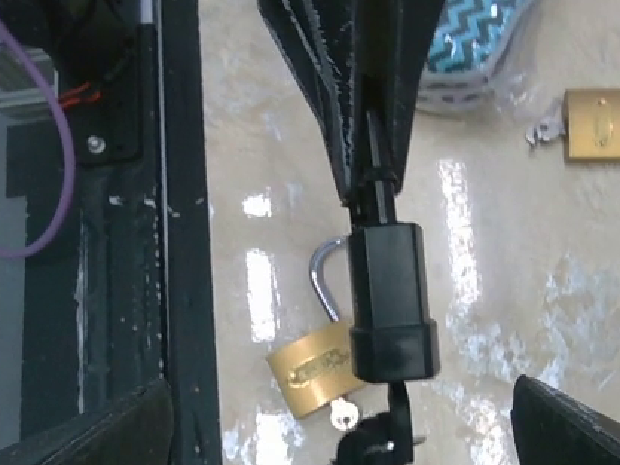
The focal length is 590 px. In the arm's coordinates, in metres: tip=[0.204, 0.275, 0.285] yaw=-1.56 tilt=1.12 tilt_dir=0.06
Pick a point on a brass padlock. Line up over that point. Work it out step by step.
Brass padlock: at (312, 367)
Spot straight below the gripper: (379, 437)
Error right in the image ≈ -0.045 m
Error up in the image ≈ 0.047 m
Image right, in the arm's axes = (cos(yaw), sin(yaw)) = (cos(-1.56), sin(-1.56)) = (0.011, -1.000)
Image up, in the arm's axes = (-sin(yaw), cos(yaw)) = (1.000, 0.011)
Move = error right · image right + error up · image up = -0.045 · (0.011, -1.000) + 0.047 · (1.000, 0.011) = (0.047, 0.046) m
New position = tip + move = (0.204, 0.275) + (0.047, 0.046) = (0.251, 0.321) m
Length of the move = √(0.047² + 0.046²) = 0.066 m
Already lined up (within 0.02 m)? 0.066 ≥ 0.02, so no
